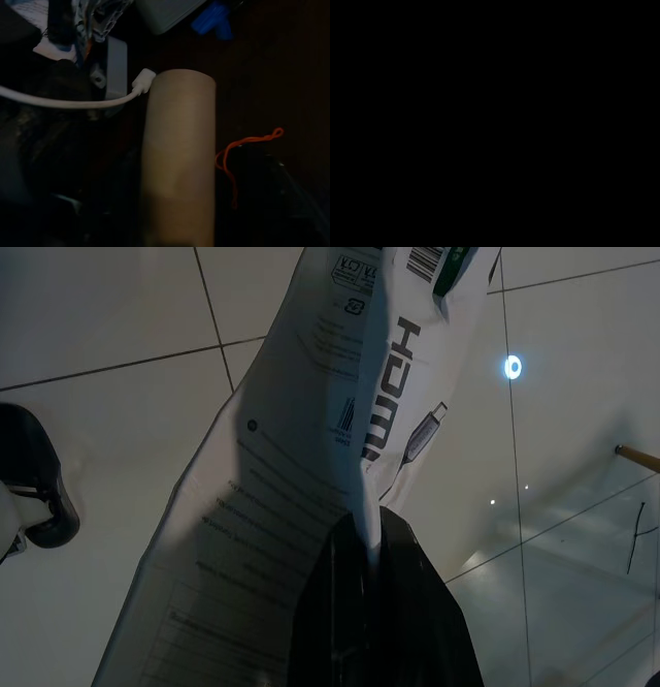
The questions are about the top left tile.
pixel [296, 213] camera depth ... 2.5 inches
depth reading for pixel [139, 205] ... 3.4 inches
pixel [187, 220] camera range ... 3.1 inches
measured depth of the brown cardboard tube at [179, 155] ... 3.3 inches
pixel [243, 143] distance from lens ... 4.2 inches
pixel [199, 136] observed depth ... 3.5 inches
